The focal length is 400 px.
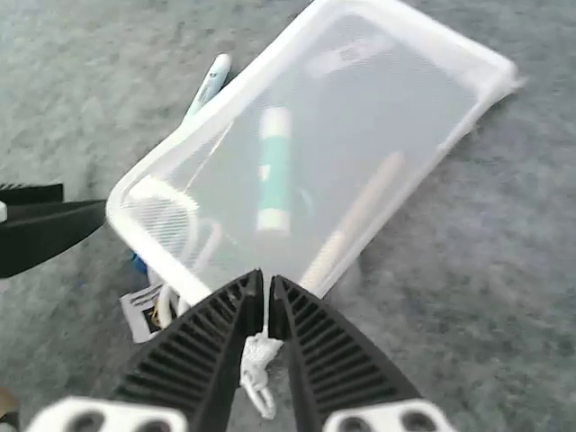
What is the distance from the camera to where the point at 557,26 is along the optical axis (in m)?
0.275

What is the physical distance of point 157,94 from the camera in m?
0.304

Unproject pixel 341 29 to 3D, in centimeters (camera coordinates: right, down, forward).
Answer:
(3.0, -12.8, 27.9)

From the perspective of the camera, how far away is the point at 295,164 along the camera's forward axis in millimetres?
233

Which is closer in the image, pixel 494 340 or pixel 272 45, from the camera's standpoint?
pixel 494 340

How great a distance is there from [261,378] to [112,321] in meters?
0.092

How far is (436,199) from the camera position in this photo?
0.224 meters

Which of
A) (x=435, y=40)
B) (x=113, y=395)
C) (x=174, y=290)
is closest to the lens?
(x=113, y=395)

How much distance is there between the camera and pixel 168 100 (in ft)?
0.979

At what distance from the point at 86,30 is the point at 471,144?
1.113 feet

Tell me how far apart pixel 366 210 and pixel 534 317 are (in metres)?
0.094

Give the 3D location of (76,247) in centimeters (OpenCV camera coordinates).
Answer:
(-13.8, 2.0, 25.4)

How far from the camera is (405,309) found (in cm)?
20.0

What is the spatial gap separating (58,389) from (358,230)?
18.0cm

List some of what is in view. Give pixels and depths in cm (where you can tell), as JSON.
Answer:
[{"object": "white zipper cord", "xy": [259, 356]}, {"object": "pouch", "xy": [333, 136], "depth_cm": 24.7}]

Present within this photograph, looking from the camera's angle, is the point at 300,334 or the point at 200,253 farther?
the point at 200,253

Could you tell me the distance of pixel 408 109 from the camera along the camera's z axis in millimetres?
250

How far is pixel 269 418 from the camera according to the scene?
19.0cm
